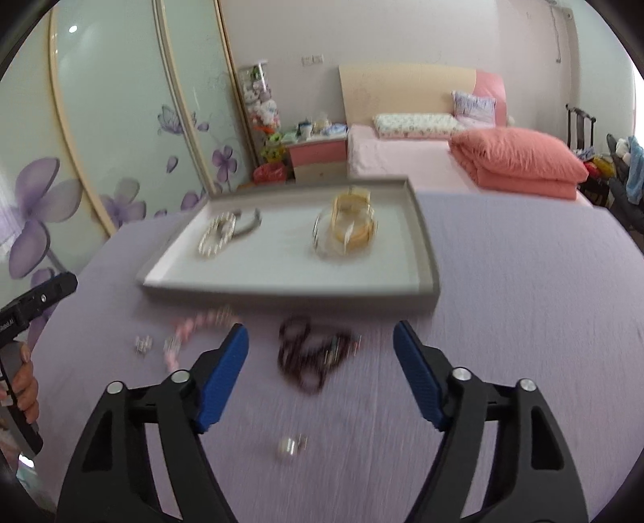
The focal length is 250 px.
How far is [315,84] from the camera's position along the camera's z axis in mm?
1694

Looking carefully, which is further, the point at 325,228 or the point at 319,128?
the point at 319,128

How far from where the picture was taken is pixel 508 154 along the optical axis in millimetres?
769

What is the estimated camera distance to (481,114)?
145.3 cm

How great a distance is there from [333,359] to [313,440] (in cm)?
6.4

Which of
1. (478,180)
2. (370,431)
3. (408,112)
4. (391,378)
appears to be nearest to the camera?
(370,431)

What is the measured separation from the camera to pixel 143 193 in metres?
0.932

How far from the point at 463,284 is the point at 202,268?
295mm

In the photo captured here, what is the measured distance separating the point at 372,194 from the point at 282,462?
327mm

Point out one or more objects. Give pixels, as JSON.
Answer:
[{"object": "yellow bangle", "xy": [354, 229]}, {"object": "silver ring", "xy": [290, 445]}, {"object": "silver hoop", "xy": [322, 241]}, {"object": "dark bead strand", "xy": [314, 354]}]

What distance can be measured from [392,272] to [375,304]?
6.0cm

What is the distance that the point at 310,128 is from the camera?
1774 mm

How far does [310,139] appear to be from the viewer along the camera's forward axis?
68.25 inches

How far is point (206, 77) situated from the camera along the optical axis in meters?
1.280

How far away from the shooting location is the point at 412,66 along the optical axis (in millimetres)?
1442

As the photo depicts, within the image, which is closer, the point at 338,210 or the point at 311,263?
the point at 311,263

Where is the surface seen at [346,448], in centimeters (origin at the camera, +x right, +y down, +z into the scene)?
(1.6, 12.0, 12.6)

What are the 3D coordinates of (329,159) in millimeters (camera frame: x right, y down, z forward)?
(66, -787, 1815)
